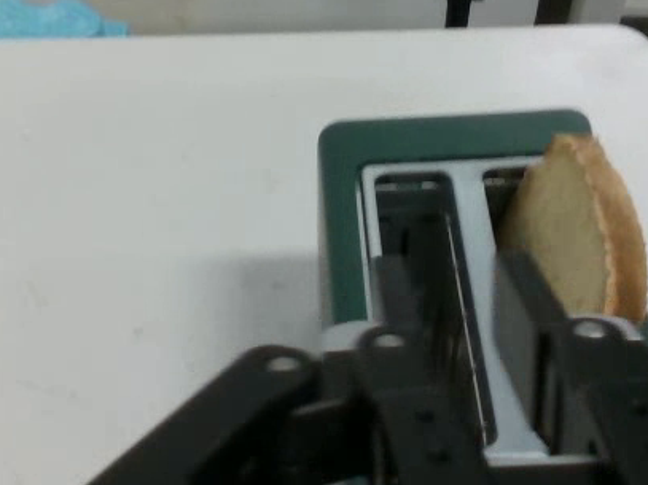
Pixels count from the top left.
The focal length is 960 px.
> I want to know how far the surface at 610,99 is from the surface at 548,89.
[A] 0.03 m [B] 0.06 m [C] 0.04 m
[C] 0.04 m
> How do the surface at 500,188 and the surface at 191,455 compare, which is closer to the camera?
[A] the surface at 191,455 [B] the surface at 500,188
[A] the surface at 191,455
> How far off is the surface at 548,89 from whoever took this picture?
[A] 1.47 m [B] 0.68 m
[B] 0.68 m
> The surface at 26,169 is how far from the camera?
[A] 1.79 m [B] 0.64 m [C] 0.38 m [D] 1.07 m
[B] 0.64 m
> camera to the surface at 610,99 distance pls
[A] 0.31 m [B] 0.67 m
[B] 0.67 m
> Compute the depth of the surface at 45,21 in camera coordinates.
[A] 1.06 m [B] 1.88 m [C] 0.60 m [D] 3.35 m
[A] 1.06 m
